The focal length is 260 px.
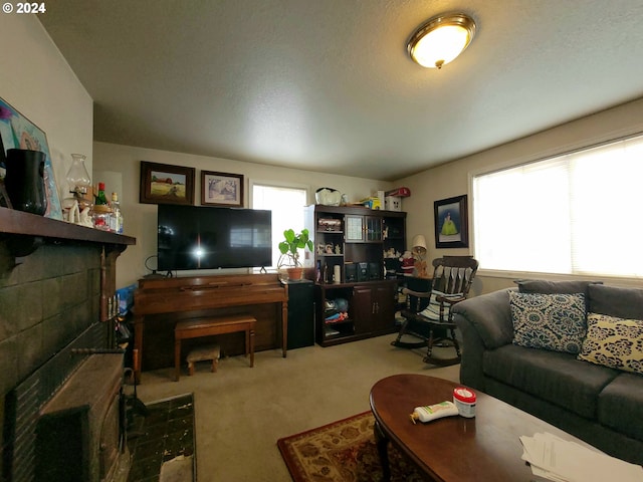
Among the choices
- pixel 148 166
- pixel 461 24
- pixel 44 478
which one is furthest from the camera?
pixel 148 166

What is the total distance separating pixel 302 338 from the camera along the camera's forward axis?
10.6 ft

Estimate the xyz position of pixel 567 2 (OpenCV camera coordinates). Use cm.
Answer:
(120, -117, 126)

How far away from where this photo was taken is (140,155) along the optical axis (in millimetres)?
2932

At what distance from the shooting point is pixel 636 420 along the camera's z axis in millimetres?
1272

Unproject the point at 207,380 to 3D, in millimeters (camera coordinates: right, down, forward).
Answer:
(-1065, 1299, 2402)

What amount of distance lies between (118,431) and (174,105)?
2284mm

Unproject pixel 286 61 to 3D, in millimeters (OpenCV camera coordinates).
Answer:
(-222, -1150, 1649)

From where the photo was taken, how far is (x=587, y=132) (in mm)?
2377

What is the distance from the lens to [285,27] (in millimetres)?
1399

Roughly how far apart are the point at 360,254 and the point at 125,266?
306 centimetres

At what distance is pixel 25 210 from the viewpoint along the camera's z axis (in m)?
0.83

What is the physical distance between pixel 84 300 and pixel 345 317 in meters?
2.75

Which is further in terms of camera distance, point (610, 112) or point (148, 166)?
point (148, 166)

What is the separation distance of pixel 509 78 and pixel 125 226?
3.78 m

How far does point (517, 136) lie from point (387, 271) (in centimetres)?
236

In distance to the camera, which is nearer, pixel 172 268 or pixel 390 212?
pixel 172 268

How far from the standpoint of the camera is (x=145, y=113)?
2.27 metres

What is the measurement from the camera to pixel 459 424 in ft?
3.73

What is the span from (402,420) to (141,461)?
1.47m

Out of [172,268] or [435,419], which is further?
[172,268]

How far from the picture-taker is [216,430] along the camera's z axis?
1.73m

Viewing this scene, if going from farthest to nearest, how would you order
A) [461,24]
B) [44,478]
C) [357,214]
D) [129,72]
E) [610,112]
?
[357,214] > [610,112] > [129,72] > [461,24] > [44,478]
